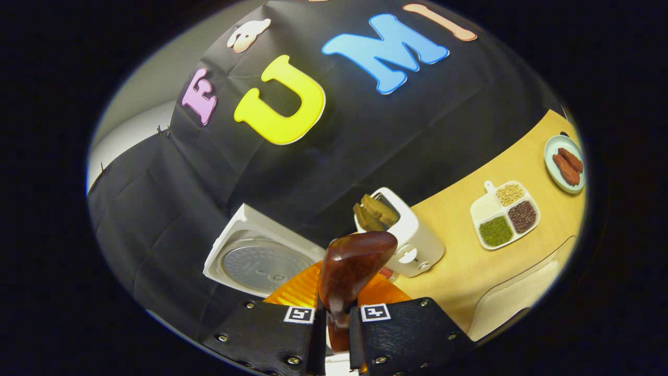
### I'd like to know which is nearer the camera: pixel <454, 200> or pixel <307, 173>.
pixel <454, 200>

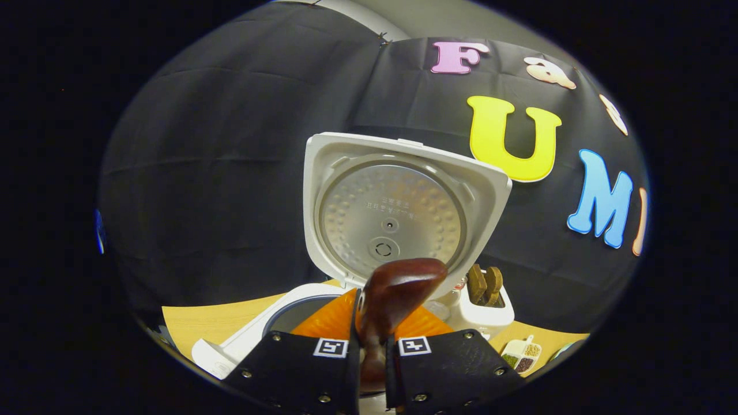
### I'd like to know which is nearer the camera: pixel <475, 215> or pixel <255, 212>.
pixel <475, 215>

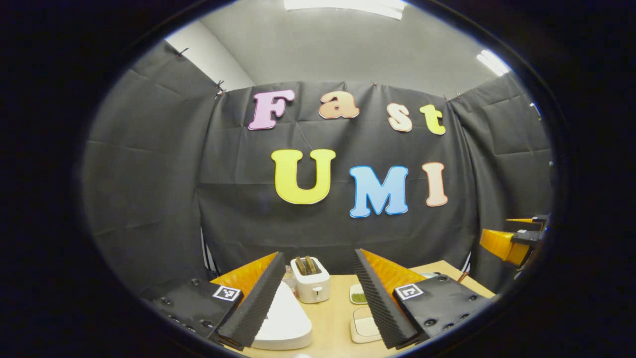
### I'd like to know which is nearer the camera: pixel <304, 280> or pixel <375, 108>.
pixel <304, 280>

